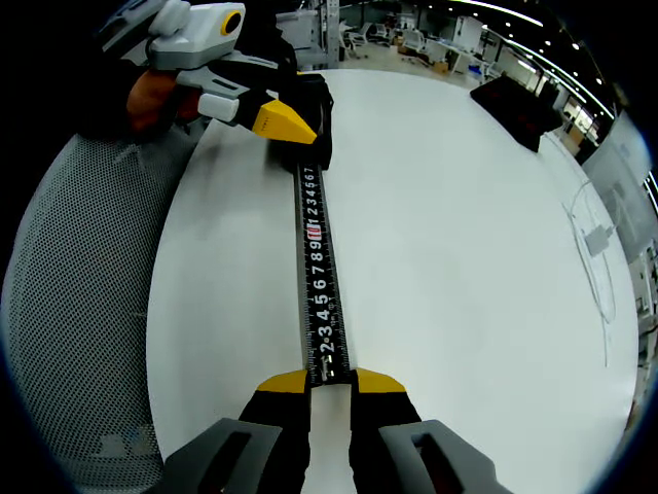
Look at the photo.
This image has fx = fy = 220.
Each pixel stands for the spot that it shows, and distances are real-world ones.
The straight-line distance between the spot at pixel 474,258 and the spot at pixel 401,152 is 12.6 centimetres.
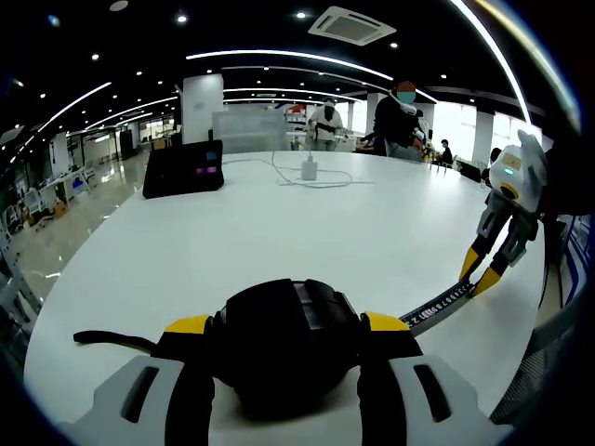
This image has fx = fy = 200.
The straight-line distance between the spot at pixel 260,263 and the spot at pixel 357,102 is 654.1 centimetres.
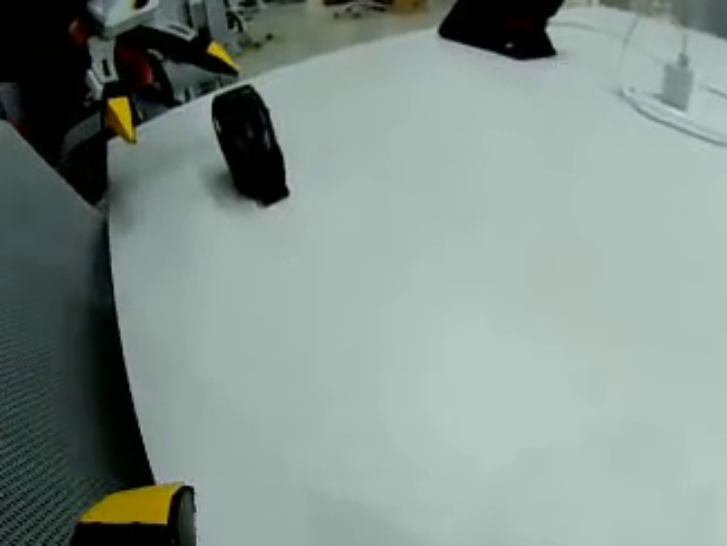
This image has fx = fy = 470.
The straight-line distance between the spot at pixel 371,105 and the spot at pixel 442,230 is 26.8 centimetres.
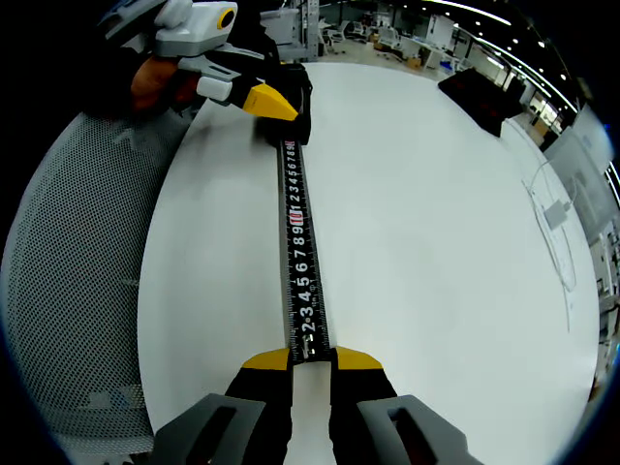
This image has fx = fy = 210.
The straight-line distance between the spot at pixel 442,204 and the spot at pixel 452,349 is 13.0 centimetres.
